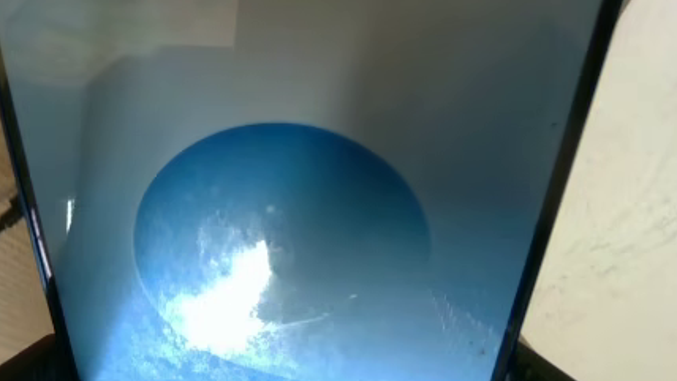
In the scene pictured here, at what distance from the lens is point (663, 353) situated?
0.631 m

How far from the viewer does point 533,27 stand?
0.208ft

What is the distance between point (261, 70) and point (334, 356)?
0.047 metres

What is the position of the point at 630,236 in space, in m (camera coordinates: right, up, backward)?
(0.306, -0.048, -0.573)

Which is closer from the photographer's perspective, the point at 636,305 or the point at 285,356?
the point at 285,356

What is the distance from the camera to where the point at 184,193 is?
0.231 feet

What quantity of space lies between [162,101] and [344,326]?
0.044 meters

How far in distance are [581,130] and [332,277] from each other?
3.9 centimetres

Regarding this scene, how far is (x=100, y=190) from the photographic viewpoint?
0.069 metres

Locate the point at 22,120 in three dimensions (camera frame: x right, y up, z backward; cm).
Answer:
(-4.2, 0.9, -6.5)

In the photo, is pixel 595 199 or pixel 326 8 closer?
pixel 326 8

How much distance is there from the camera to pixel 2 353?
0.310 metres

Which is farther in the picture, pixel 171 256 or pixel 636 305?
pixel 636 305

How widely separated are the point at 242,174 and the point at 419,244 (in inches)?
1.07

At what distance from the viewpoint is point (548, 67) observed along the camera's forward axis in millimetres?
66

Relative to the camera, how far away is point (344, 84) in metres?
0.065

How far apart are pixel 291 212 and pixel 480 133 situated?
1.07 inches

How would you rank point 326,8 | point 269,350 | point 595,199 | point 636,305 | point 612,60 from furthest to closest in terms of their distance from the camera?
point 636,305
point 595,199
point 612,60
point 269,350
point 326,8

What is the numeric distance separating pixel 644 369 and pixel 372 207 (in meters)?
0.748

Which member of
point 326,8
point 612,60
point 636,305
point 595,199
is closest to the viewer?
point 326,8

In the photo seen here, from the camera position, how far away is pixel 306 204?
0.236ft

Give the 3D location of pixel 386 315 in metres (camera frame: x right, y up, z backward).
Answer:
(0.007, -0.019, -0.081)

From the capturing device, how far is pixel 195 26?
61 mm
